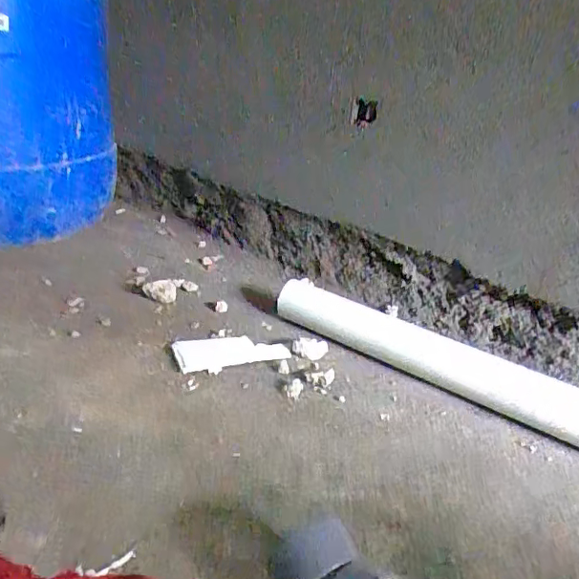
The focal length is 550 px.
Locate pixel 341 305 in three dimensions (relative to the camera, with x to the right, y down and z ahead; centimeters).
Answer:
(11.6, 3.5, 121.3)

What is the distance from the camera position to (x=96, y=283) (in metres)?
1.302

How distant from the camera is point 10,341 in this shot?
1.101m

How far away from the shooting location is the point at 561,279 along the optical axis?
109.2 cm

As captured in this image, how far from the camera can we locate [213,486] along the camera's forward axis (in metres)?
0.784

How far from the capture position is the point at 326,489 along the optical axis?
764 mm

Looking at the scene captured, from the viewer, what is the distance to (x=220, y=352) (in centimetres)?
109.5

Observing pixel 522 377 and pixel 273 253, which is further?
pixel 273 253

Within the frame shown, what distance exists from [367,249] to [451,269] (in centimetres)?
20.2

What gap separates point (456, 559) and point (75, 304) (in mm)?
967

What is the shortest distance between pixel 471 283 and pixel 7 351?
98.4 cm

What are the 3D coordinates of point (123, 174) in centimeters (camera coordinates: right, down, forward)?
(-54.1, -37.6, 178.0)

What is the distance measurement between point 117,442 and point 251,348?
0.366m

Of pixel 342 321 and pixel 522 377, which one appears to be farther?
pixel 342 321

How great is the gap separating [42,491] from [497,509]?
25.12 inches

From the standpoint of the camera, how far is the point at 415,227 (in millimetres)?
1229

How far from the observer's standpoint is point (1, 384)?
0.969 meters

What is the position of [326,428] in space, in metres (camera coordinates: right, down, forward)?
(0.060, 0.227, 0.892)

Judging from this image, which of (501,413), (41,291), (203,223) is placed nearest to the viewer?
(501,413)

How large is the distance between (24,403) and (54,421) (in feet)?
0.281

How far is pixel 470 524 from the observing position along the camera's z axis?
73.9 cm

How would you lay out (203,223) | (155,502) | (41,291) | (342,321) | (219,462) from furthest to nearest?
1. (203,223)
2. (41,291)
3. (342,321)
4. (219,462)
5. (155,502)

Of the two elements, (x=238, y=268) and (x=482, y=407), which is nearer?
(x=482, y=407)
